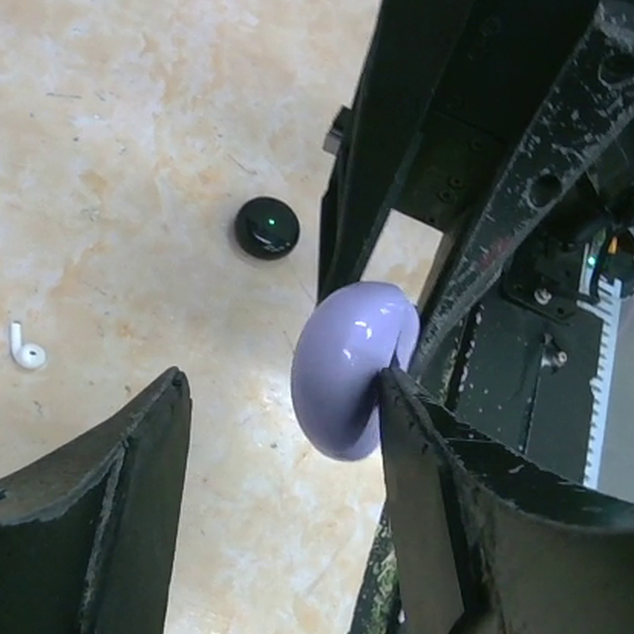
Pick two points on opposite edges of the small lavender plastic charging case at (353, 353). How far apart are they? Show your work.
Real span ~ 4.7 cm
Edge pixels: (318, 449), (379, 284)
Span in the image = sqrt((379 - 318)**2 + (449 - 284)**2) = 176 px
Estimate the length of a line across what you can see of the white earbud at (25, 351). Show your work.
Real span ~ 2.9 cm
Edge pixels: (9, 333), (39, 366)
Span in the image = sqrt((39 - 9)**2 + (366 - 333)**2) = 45 px
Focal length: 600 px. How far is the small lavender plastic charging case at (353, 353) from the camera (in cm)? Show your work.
Distance = focal length * real span / span in the image = 600 * 4.7 / 176 = 16.0 cm
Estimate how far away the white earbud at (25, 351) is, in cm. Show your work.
Distance = focal length * real span / span in the image = 600 * 2.9 / 45 = 38.7 cm
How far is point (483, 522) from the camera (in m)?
0.069
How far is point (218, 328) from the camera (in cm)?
41.5
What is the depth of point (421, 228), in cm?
49.7
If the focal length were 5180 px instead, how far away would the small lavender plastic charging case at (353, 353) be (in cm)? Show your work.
Distance = focal length * real span / span in the image = 5180 * 4.7 / 176 = 138.3 cm
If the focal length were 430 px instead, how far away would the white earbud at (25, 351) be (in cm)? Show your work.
Distance = focal length * real span / span in the image = 430 * 2.9 / 45 = 27.7 cm
